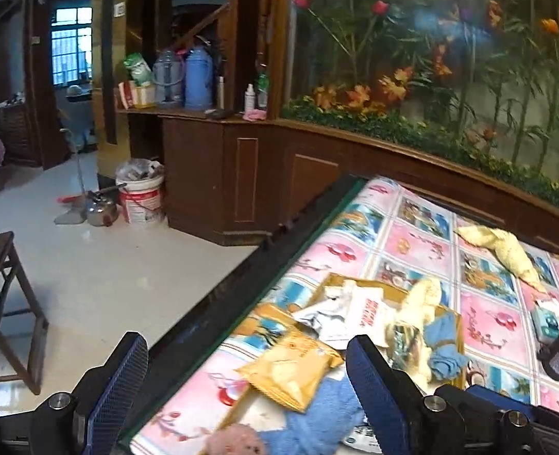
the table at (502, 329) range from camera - 0.38 m
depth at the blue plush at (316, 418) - 0.21 m
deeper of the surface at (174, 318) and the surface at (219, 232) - the surface at (219, 232)
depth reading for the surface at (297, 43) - 1.39 m
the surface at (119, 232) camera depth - 1.82 m
